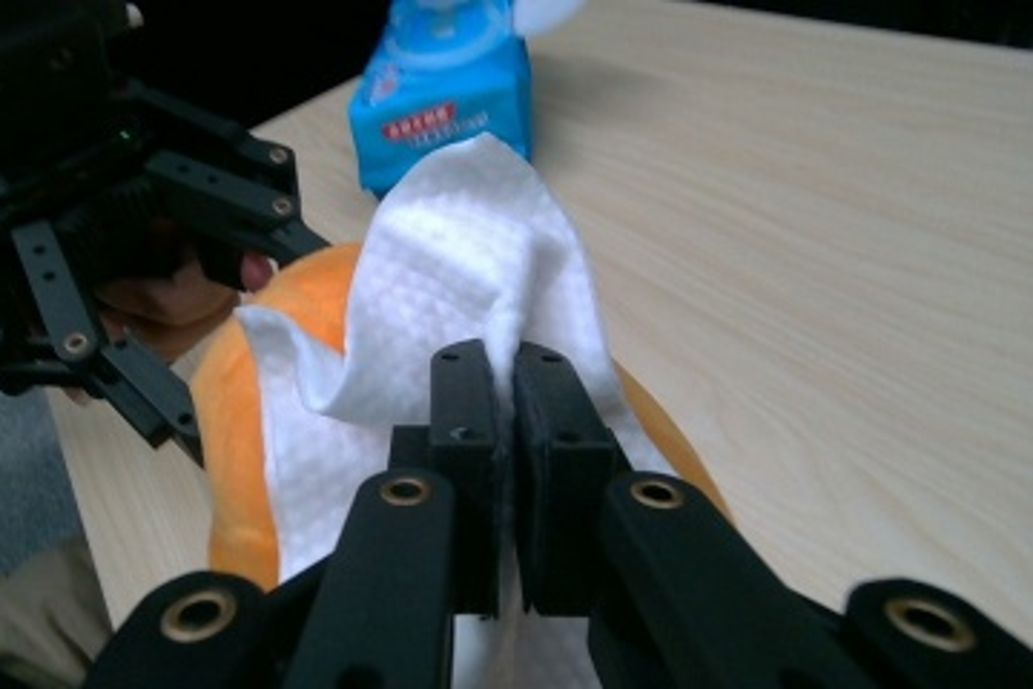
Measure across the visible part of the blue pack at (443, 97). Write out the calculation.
Actual size ≈ 11.4 cm
Endpoints: (351, 97), (529, 97)
Apparent size = 529 - 351 = 178 px
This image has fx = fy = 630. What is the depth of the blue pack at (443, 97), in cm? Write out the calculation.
Depth = focal length * actual size / apparent size = 630 * 11.4 / 178 = 40.3 cm
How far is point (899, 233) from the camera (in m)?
0.30
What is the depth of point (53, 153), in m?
0.18
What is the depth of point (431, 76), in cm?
39.4
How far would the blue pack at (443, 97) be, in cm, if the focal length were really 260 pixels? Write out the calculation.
Depth = focal length * actual size / apparent size = 260 * 11.4 / 178 = 16.7 cm
